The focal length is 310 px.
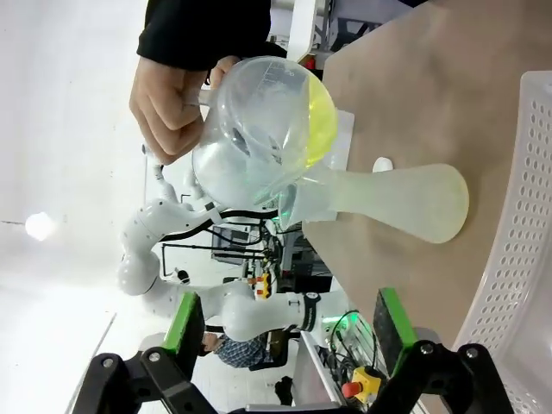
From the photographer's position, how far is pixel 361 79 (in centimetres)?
66.7

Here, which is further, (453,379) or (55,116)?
(55,116)

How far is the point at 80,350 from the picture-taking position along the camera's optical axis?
272.9 cm

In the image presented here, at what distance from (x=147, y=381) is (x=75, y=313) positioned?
13.953 feet

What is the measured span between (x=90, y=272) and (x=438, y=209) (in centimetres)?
495.5

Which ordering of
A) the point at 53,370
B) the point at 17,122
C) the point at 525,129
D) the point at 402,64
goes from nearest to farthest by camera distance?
the point at 525,129 < the point at 402,64 < the point at 53,370 < the point at 17,122

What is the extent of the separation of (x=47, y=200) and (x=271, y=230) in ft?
12.77

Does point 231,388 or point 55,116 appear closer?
point 231,388

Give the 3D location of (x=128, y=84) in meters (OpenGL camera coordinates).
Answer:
(-2.116, 1.797, -3.786)

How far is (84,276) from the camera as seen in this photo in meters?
3.99

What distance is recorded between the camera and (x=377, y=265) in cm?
54.6

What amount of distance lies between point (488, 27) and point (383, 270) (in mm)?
426

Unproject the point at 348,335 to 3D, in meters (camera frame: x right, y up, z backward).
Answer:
(0.215, -0.383, -0.892)

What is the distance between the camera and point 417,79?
0.45 metres

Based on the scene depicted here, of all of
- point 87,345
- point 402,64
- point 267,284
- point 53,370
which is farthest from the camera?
point 87,345

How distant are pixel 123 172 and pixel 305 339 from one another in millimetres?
3923

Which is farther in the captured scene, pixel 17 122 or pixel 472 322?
pixel 17 122

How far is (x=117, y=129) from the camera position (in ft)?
12.84

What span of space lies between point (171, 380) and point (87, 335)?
391.7cm

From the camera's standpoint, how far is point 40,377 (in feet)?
7.11

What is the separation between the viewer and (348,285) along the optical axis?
664 millimetres

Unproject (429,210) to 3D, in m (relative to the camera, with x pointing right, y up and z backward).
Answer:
(0.174, 0.002, -0.330)

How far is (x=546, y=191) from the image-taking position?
197 millimetres
